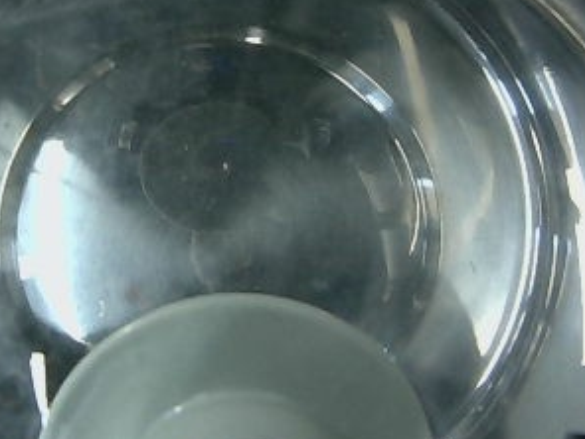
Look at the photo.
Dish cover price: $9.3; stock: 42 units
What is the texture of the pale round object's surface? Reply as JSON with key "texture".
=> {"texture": "smooth"}
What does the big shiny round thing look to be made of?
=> It looks like shiny metal or clear glass.
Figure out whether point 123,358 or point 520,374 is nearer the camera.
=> point 123,358
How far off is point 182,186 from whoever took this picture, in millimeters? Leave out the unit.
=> 276
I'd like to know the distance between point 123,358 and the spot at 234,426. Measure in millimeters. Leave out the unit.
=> 25
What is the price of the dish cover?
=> The dish cover costs $9.3.
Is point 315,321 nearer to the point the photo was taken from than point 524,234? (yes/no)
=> yes
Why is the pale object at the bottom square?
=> It isn't square; it's round.
